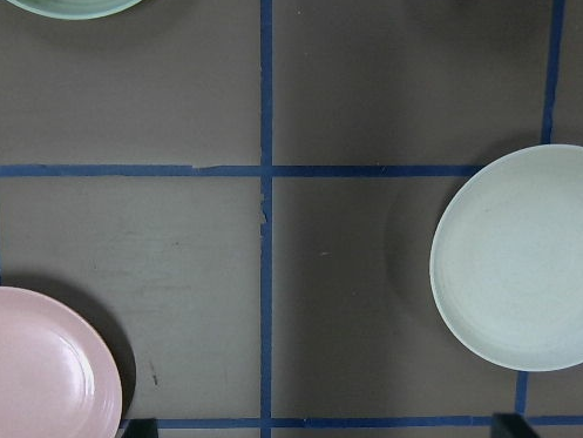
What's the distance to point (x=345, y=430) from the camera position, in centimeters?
51.8

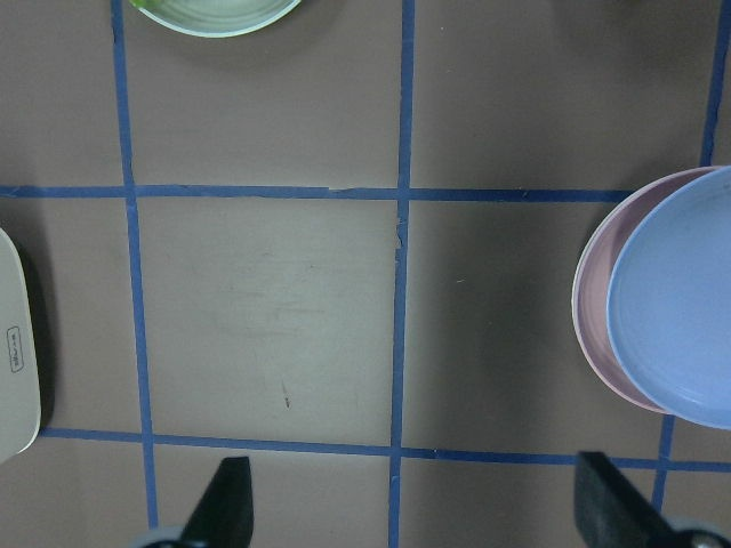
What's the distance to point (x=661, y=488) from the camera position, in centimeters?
48.5

